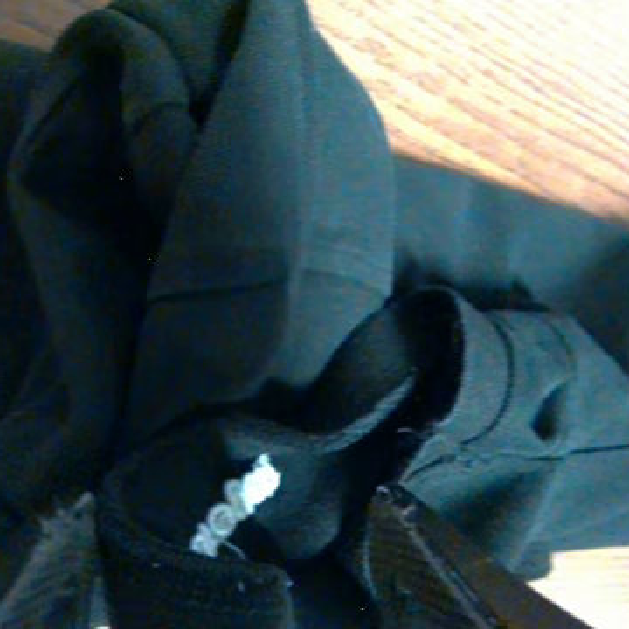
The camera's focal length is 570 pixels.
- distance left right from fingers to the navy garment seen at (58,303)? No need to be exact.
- Left: 4 centimeters.
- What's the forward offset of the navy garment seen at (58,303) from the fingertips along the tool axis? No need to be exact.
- About 4 centimeters.
